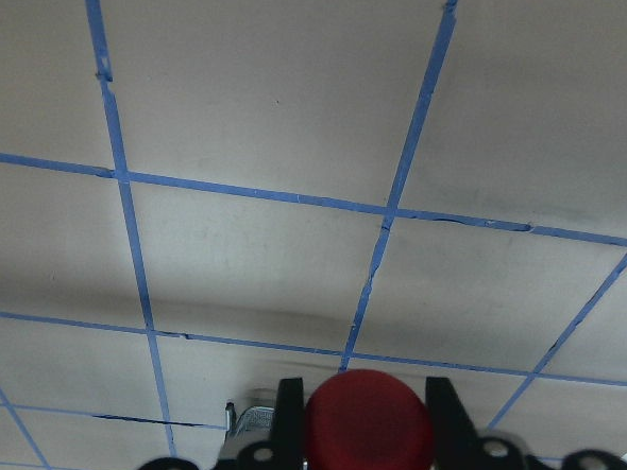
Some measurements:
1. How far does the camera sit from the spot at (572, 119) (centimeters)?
37.1 cm
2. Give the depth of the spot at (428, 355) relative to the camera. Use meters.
0.601 m
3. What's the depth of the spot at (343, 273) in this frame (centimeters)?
50.7 cm
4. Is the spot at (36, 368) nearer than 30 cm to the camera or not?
no
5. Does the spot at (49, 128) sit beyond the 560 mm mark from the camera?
no
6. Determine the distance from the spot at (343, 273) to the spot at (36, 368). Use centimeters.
45.6 cm
